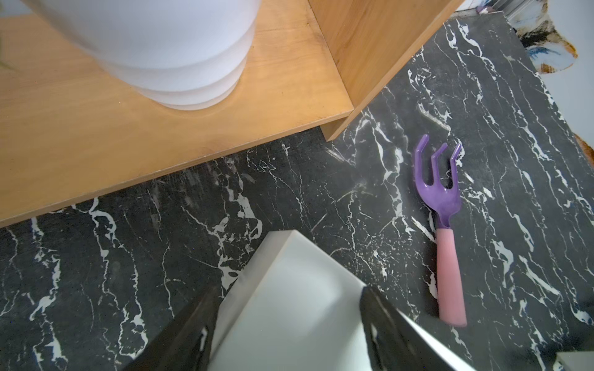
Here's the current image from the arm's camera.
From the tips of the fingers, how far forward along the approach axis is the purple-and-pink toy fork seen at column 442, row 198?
16.7 centimeters
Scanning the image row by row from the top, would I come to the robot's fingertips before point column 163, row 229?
no
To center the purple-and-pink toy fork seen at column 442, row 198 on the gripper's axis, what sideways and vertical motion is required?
19.6 centimeters to the right, 5.1 centimeters down
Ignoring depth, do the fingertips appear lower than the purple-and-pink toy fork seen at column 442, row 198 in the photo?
yes
